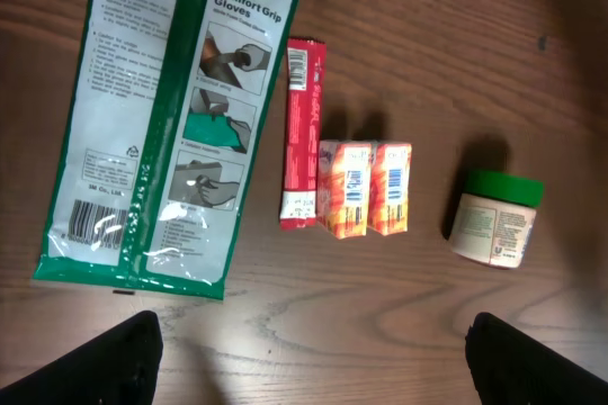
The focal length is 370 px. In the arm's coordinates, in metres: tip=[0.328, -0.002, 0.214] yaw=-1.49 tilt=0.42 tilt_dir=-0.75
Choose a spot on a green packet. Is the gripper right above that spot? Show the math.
Green packet: pixel (179, 57)
Where the gripper would land: (227, 200)
Offset right in the image ≈ -0.031 m
Offset up in the image ≈ 0.106 m
Image right, in the arm's axes = (cos(yaw), sin(yaw)) = (cos(-1.49), sin(-1.49)) = (0.081, -0.997)
Image up, in the arm's axes = (-sin(yaw), cos(yaw)) = (0.997, 0.081)
Move = offset right × image right + offset up × image up = -0.031 × (0.081, -0.997) + 0.106 × (0.997, 0.081) = (0.103, 0.039) m
New position = tip + move = (0.328, -0.002) + (0.103, 0.039) = (0.431, 0.037) m
Length of the move = √(0.103² + 0.039²) = 0.110 m
Lined up (within 0.02 m)? 0.110 ≥ 0.02, so no
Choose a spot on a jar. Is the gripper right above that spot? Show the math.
Jar: pixel (500, 203)
Where the gripper would land: (227, 200)
Offset right in the image ≈ 0.232 m
Offset up in the image ≈ -0.005 m
Image right, in the arm's axes = (cos(yaw), sin(yaw)) = (cos(-1.49), sin(-1.49)) = (0.081, -0.997)
Image up, in the arm's axes = (-sin(yaw), cos(yaw)) = (0.997, 0.081)
Move = offset right × image right + offset up × image up = 0.232 × (0.081, -0.997) + (-0.005) × (0.997, 0.081) = (0.014, -0.232) m
New position = tip + move = (0.328, -0.002) + (0.014, -0.232) = (0.342, -0.234) m
Length of the move = √(0.014² + (-0.232)²) = 0.232 m
Lined up (within 0.02 m)? 0.232 ≥ 0.02, so no
